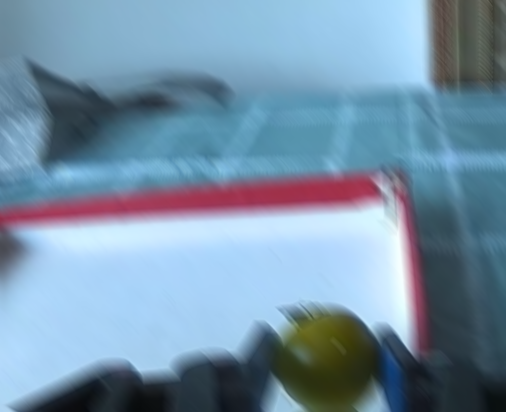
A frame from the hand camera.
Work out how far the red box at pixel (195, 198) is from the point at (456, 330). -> ~17.2cm.
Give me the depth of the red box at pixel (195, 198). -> ~28.6cm.
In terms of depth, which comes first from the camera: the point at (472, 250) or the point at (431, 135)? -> The point at (472, 250).
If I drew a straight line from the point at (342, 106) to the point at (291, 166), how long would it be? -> ~12.9cm.
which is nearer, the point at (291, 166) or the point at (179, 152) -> The point at (291, 166).
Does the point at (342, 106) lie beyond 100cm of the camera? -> No.
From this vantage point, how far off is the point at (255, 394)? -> ~9.0cm.
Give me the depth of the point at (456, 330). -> ~19.0cm.
